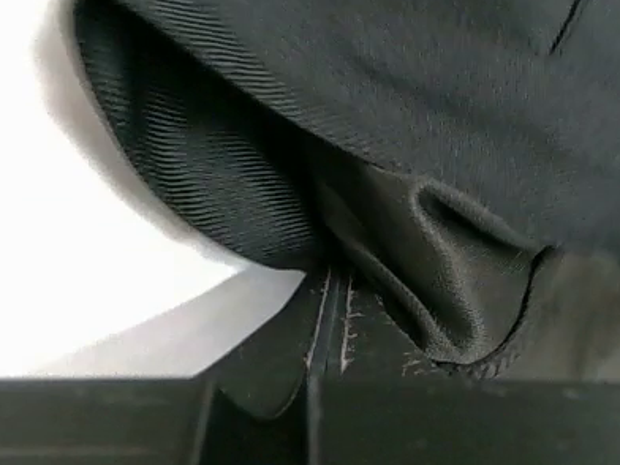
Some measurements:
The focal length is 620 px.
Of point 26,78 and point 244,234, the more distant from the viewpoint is point 244,234.
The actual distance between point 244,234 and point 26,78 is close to 1.9 in.
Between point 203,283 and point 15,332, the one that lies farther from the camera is point 203,283.
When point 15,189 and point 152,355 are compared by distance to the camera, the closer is point 15,189.
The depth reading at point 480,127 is 5.0 in.
